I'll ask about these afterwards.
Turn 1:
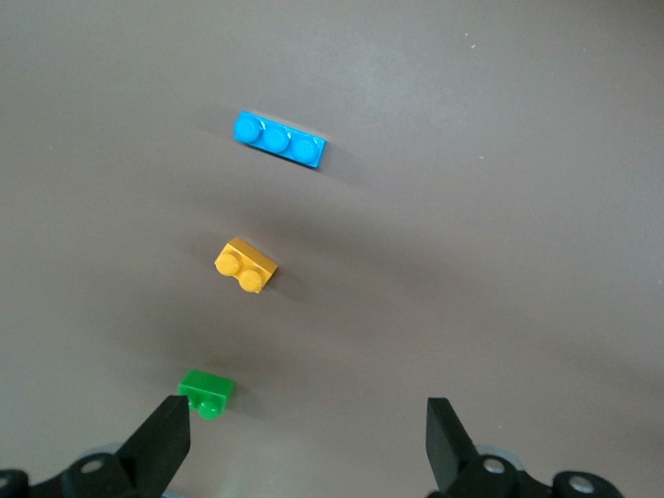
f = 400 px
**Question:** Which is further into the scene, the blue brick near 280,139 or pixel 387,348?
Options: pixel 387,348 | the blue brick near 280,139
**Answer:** pixel 387,348

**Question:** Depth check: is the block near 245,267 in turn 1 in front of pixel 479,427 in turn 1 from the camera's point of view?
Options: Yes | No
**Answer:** Yes

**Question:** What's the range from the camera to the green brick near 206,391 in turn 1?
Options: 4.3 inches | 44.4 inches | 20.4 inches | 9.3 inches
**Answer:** 20.4 inches

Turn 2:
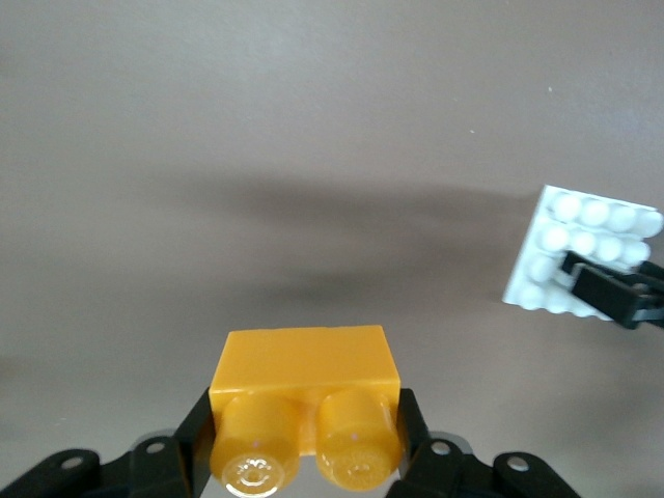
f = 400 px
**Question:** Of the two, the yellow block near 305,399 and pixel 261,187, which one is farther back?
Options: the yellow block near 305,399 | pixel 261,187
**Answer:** pixel 261,187

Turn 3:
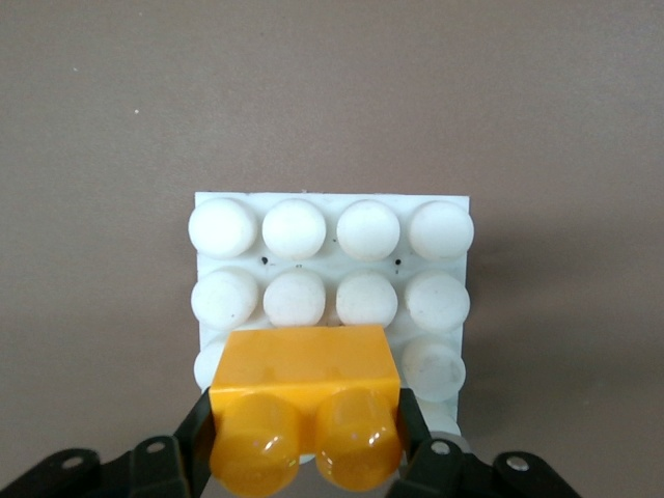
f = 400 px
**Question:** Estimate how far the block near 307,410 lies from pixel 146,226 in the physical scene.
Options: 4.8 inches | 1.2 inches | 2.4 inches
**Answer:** 4.8 inches

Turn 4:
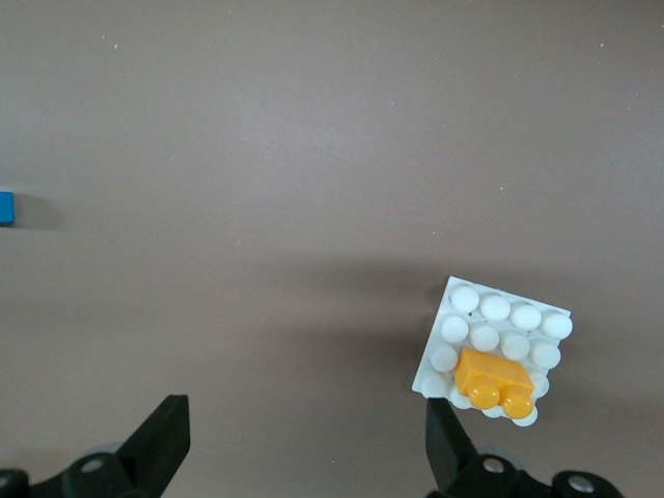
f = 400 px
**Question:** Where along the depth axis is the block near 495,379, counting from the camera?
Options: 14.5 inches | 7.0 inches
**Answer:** 14.5 inches

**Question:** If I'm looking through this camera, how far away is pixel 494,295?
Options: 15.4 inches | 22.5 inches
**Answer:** 15.4 inches

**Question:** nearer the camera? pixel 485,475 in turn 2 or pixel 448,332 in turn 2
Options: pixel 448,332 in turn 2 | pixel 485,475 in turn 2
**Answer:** pixel 485,475 in turn 2

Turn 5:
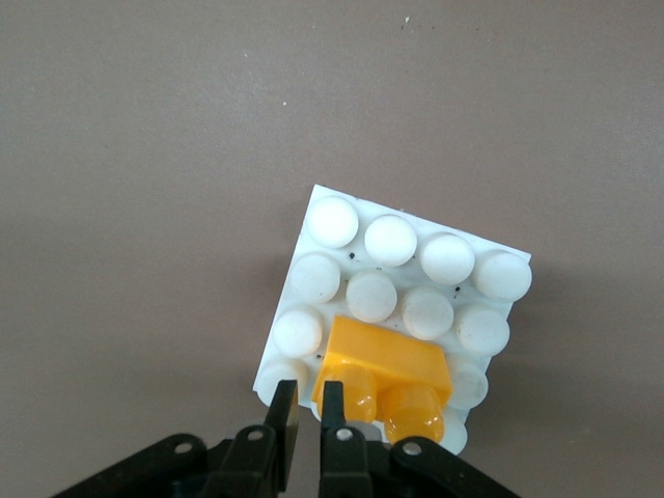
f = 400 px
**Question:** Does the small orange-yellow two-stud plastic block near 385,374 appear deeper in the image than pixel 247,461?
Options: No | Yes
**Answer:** Yes

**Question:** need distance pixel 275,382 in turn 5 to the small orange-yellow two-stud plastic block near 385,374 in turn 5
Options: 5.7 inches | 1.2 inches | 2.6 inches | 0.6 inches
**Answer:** 2.6 inches

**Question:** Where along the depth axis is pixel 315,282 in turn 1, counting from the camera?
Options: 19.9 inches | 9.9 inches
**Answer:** 19.9 inches

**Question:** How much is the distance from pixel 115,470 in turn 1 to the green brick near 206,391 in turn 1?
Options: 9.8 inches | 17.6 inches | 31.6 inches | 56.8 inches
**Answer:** 17.6 inches

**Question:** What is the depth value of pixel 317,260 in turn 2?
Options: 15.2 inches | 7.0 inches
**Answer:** 15.2 inches

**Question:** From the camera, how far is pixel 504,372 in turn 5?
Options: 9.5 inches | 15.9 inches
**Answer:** 9.5 inches

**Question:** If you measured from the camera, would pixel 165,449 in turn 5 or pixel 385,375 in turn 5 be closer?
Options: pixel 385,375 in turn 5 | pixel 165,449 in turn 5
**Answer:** pixel 165,449 in turn 5

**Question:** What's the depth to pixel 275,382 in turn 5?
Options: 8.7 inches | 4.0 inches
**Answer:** 8.7 inches

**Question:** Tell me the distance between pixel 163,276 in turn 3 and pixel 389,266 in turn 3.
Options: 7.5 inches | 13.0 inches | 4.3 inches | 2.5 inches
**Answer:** 4.3 inches

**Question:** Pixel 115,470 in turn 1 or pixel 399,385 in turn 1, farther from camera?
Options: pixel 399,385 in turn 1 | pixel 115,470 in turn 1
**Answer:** pixel 399,385 in turn 1

